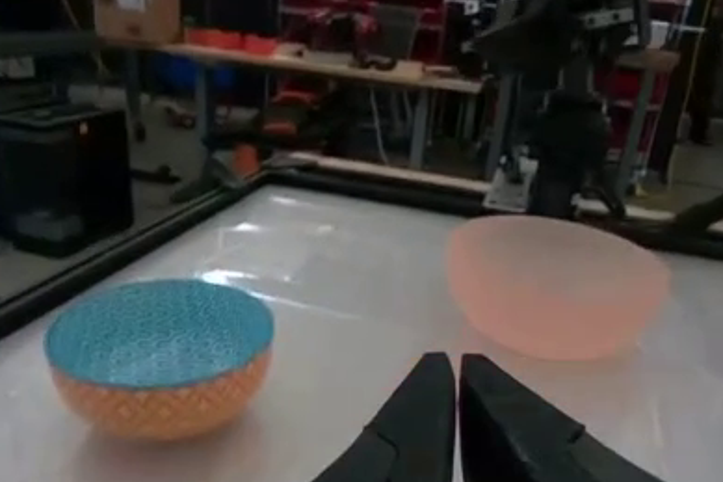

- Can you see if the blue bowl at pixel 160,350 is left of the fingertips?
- Yep.
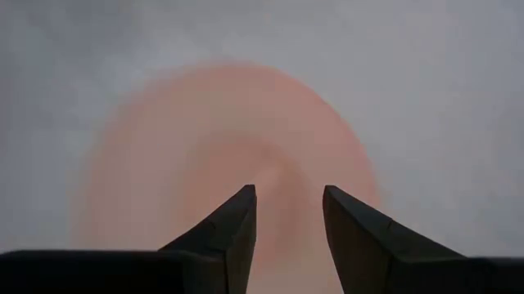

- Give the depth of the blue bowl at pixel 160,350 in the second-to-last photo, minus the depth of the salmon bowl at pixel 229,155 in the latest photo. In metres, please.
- 0.178 metres.
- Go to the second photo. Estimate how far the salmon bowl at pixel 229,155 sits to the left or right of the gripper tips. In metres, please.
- Left: 0.037 metres.
